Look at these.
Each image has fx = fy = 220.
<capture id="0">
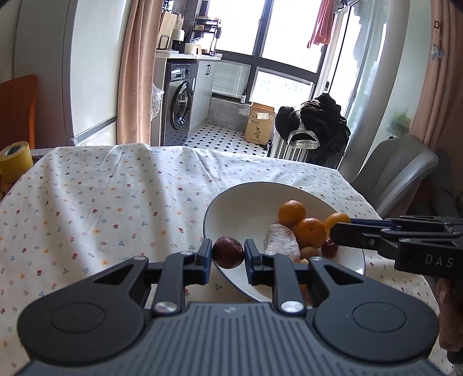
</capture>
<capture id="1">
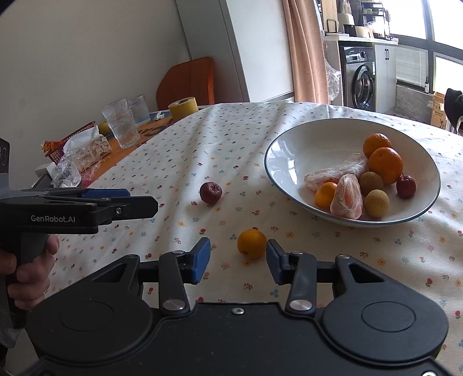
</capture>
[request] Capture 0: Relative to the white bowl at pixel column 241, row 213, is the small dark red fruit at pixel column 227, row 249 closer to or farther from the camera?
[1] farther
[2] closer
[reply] 2
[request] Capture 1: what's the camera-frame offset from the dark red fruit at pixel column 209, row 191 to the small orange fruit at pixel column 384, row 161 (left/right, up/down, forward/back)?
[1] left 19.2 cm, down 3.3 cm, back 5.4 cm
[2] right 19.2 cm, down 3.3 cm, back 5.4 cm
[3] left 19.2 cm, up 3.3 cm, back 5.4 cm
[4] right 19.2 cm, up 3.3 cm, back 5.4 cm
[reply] 4
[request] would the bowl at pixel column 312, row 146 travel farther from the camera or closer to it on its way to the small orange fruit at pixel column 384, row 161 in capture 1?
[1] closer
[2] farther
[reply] 1
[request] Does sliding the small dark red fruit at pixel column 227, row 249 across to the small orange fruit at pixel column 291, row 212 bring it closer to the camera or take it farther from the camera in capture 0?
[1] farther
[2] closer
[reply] 1
